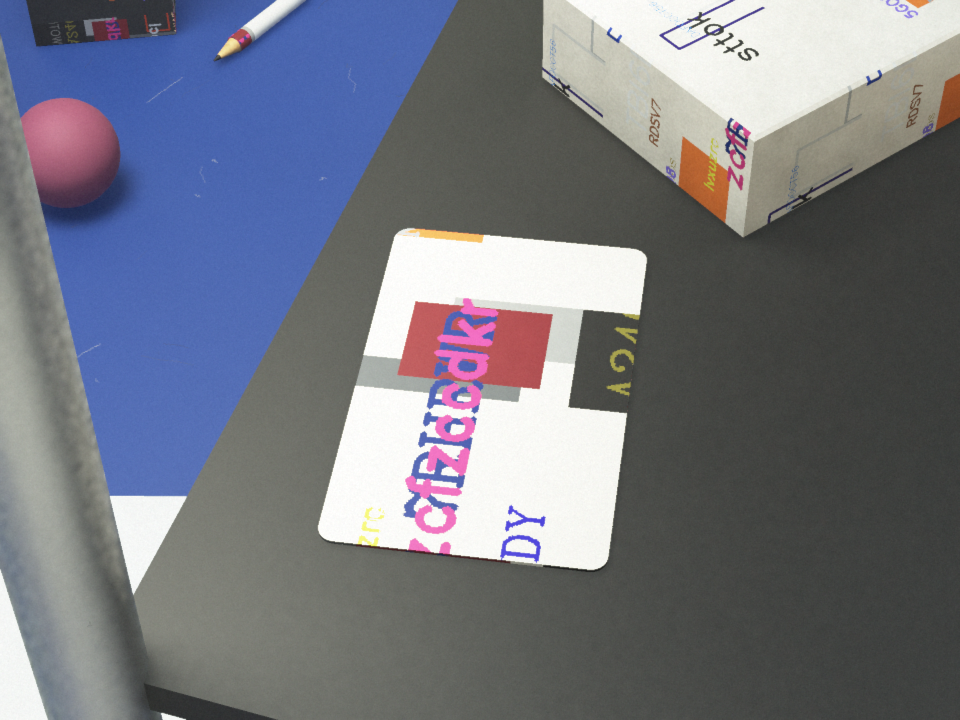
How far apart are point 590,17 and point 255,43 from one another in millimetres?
379

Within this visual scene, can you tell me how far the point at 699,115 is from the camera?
0.402 metres

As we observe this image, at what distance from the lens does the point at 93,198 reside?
27.51 inches

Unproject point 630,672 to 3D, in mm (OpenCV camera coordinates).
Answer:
(26, 54, 334)

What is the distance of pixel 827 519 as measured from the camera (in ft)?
1.172

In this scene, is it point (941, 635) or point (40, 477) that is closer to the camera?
point (40, 477)

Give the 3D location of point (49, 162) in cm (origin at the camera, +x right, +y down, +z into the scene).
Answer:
(-15.3, -7.0, 68.1)

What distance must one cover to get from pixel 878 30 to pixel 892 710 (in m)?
0.158

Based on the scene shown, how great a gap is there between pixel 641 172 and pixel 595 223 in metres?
0.020

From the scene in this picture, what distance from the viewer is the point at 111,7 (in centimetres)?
76.8

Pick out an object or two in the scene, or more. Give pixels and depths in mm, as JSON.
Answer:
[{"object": "card", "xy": [491, 402], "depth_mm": 377}]

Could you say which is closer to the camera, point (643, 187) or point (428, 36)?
point (643, 187)

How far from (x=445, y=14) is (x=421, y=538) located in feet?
1.539

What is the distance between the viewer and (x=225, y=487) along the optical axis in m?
0.364

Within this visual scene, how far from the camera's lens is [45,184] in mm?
685

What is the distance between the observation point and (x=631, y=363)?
0.384 meters

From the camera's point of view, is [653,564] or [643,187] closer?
[653,564]

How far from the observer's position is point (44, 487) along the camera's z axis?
286 millimetres
